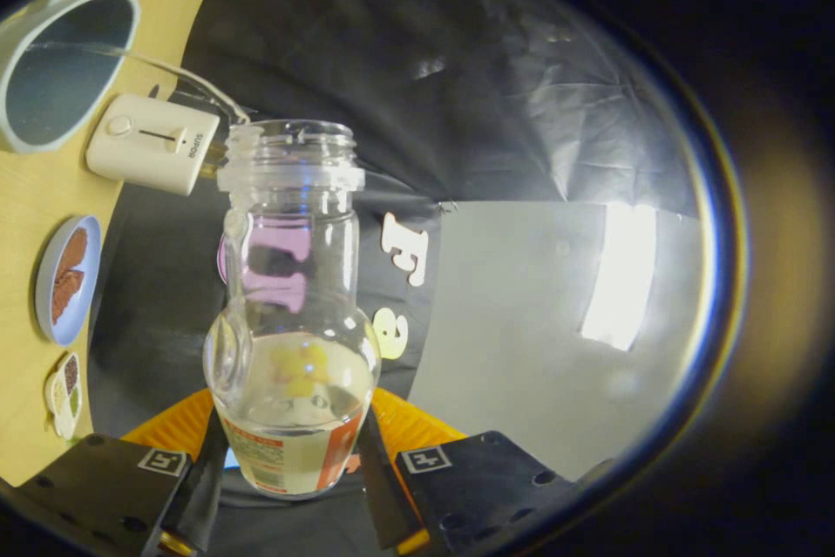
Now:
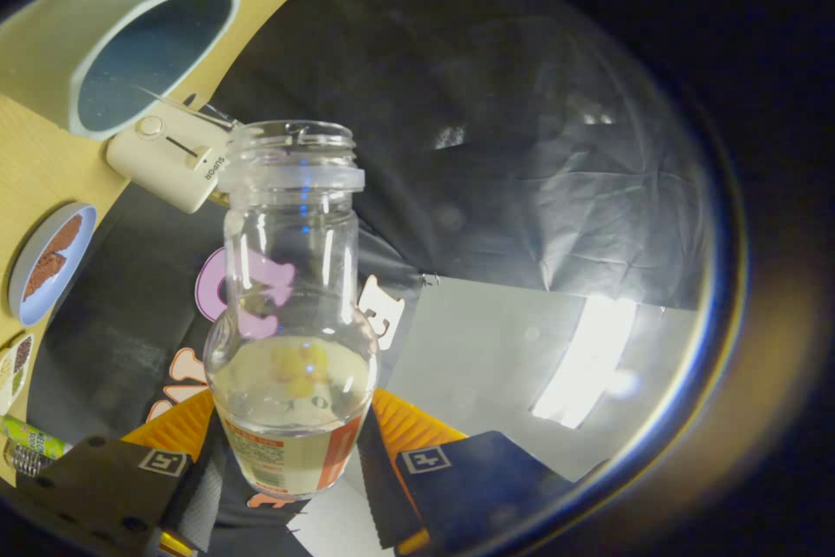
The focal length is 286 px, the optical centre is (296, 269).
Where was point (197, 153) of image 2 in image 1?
[174, 137]
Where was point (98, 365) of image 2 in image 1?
[148, 364]
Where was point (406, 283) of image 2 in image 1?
[424, 214]
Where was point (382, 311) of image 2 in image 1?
[407, 247]
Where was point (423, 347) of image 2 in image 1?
[457, 277]
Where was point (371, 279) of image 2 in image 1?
[388, 216]
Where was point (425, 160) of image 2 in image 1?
[407, 92]
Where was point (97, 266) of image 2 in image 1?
[118, 270]
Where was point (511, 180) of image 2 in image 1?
[498, 98]
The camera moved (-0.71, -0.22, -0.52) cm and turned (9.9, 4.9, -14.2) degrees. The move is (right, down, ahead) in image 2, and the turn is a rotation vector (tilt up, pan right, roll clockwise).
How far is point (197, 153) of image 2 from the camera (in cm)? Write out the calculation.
In image 1: (174, 137)
Lens distortion: too large to triangulate
Depth by eye ~ 34.0 cm
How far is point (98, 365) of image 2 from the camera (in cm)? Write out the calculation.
In image 1: (148, 364)
Lens distortion: too large to triangulate
Depth by eye ~ 61.4 cm
